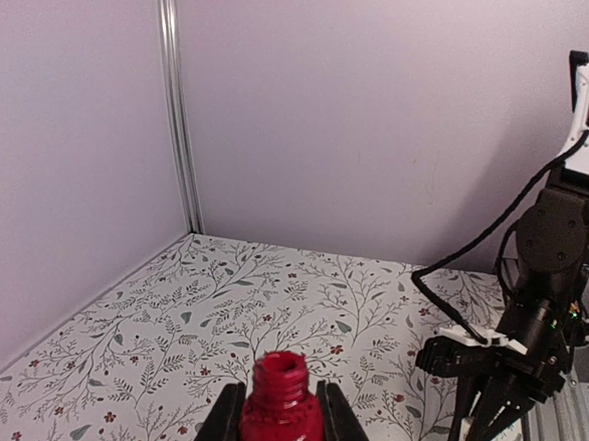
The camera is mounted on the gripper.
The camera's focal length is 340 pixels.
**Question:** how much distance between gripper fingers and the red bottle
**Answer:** Approximately 3.1cm

